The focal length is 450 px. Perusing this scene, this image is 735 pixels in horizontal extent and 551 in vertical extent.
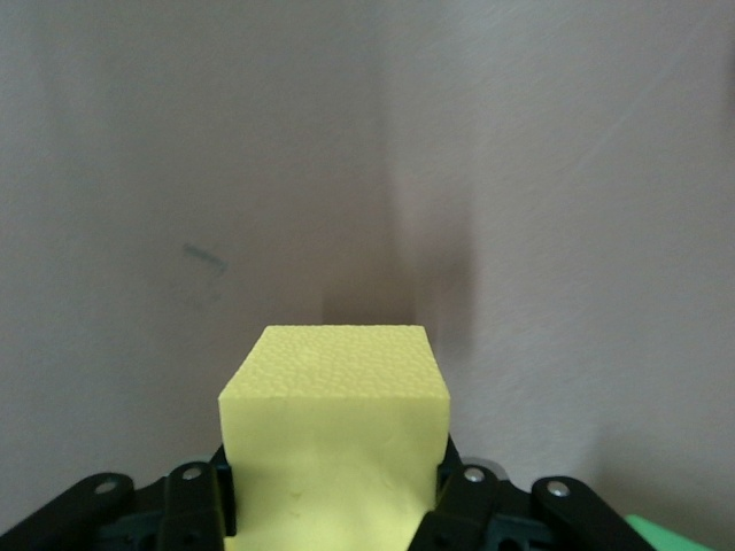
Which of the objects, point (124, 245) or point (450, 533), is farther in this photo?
point (124, 245)

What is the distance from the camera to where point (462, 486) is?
109mm

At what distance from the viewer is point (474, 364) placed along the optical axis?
18.3 centimetres

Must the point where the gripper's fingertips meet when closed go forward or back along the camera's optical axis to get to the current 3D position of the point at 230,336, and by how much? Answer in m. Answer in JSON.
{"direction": "forward", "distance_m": 0.027}

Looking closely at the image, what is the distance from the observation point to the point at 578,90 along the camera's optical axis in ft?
0.53

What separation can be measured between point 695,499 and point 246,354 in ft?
0.65

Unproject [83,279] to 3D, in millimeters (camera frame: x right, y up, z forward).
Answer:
(-126, 0, 193)

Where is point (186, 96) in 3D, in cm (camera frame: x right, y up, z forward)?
(-7.3, 7.2, 17.4)

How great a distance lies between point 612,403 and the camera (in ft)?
0.59

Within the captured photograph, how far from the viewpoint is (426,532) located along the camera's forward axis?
8.6 centimetres

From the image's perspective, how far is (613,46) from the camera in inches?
6.17

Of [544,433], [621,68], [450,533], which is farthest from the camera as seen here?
[544,433]

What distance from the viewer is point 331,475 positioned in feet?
0.40

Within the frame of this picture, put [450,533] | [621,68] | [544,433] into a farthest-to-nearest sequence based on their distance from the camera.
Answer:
[544,433] > [621,68] > [450,533]

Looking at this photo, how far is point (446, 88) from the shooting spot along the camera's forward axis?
16.5 cm

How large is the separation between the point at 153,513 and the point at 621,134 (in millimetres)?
189

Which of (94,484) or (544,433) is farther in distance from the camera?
(544,433)

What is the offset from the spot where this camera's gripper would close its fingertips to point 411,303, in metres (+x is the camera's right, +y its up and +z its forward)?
(0.027, 0.053, 0.016)

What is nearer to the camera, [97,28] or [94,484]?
[94,484]

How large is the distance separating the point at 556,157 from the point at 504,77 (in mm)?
35

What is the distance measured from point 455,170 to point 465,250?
0.102 feet

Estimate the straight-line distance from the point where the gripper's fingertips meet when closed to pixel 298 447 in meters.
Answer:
0.05

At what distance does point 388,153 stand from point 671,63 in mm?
104

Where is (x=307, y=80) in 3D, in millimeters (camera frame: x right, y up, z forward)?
(-24, 76, 169)

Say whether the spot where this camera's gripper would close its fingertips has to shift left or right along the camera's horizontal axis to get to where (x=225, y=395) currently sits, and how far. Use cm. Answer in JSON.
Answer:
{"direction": "left", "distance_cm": 2.8}

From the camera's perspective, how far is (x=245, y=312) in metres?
0.19
